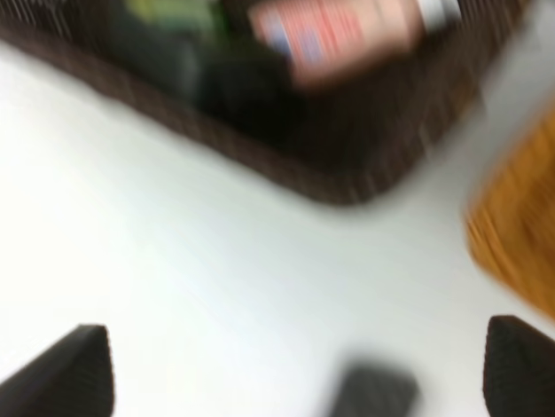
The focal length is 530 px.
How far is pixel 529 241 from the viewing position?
276 millimetres

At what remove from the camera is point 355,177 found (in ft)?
0.749

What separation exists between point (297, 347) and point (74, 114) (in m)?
0.207

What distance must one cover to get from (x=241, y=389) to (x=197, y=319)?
0.050m

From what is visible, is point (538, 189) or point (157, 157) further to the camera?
point (157, 157)

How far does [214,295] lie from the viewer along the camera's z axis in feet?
1.086

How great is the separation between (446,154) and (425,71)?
0.170 ft

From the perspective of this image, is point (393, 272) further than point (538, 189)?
Yes

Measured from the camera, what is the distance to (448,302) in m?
0.320

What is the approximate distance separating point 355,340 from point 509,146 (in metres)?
0.149

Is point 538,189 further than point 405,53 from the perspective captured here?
No

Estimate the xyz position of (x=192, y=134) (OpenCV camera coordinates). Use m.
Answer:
(-0.039, -0.034, 0.247)

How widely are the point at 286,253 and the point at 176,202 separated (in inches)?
3.03

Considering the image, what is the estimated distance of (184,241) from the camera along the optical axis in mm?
336

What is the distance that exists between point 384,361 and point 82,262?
0.197 meters

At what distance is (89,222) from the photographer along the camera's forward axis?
343mm

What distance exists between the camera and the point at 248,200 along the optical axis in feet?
1.103

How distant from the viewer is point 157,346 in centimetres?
33.1

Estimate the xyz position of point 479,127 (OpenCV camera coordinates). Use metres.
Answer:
(0.123, -0.050, 0.329)

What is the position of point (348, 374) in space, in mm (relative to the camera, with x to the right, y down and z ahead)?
(43, 99, 320)

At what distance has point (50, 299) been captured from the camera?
1.116ft
